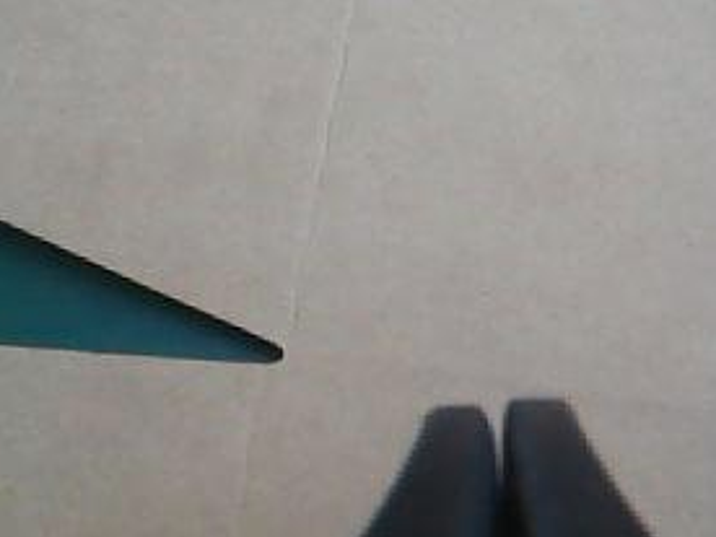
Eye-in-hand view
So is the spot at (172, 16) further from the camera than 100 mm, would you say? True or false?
True
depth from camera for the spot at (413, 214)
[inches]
It's about 9.5 in away.
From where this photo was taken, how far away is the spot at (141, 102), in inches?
The spot at (141, 102) sits about 9.9 in away.
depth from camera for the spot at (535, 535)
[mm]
The spot at (535, 535) sits about 92 mm away.
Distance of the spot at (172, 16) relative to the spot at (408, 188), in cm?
Best guess: 6.0 cm.
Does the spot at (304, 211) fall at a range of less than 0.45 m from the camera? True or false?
True
